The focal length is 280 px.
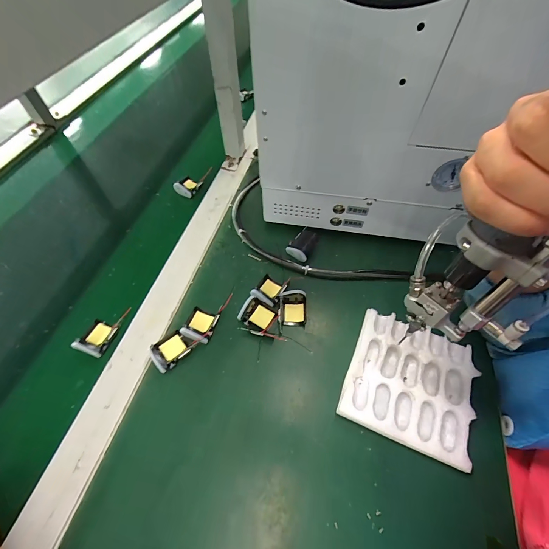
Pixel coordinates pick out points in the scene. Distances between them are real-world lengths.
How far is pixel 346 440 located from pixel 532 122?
0.975ft

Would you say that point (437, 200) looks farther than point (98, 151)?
No

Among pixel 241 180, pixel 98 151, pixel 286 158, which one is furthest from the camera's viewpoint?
pixel 98 151

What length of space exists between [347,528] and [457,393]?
0.176m

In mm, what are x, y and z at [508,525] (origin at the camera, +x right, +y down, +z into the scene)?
(212, 227, 255)

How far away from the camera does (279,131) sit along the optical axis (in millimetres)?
404

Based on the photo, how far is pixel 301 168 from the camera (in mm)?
476

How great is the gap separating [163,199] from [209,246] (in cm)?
16.0

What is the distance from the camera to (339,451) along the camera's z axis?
29.0cm

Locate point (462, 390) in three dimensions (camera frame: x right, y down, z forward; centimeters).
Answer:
(20.4, 12.6, 30.6)

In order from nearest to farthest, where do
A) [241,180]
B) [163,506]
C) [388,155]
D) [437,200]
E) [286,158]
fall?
[163,506], [437,200], [388,155], [286,158], [241,180]

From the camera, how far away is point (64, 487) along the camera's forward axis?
10.75 inches

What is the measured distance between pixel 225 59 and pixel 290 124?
0.160 meters

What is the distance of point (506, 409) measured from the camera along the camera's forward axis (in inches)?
12.04

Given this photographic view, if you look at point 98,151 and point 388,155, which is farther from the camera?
point 98,151

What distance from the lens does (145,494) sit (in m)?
0.266

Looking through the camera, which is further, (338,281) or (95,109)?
(95,109)

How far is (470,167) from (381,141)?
0.236 metres

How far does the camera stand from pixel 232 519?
0.259m

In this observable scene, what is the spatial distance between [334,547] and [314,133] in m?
0.458

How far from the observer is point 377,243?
0.425 m

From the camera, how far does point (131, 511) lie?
26.0 cm

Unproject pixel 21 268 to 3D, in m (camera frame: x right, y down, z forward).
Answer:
(-0.399, -0.009, 0.445)
